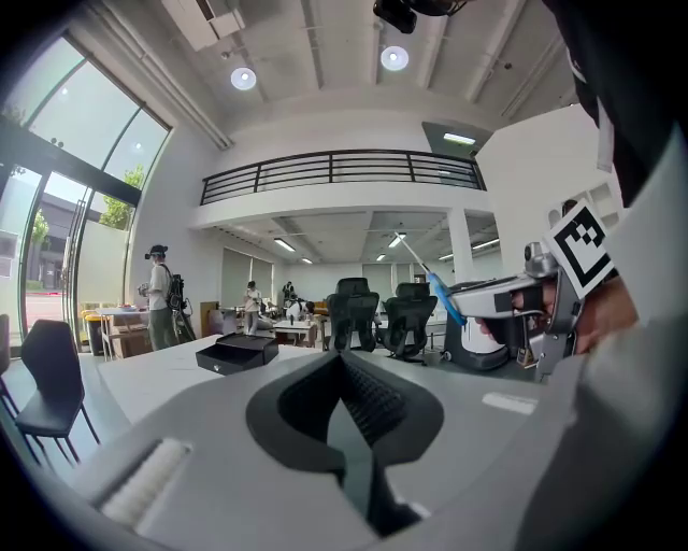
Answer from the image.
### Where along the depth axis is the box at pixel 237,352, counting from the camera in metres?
0.58

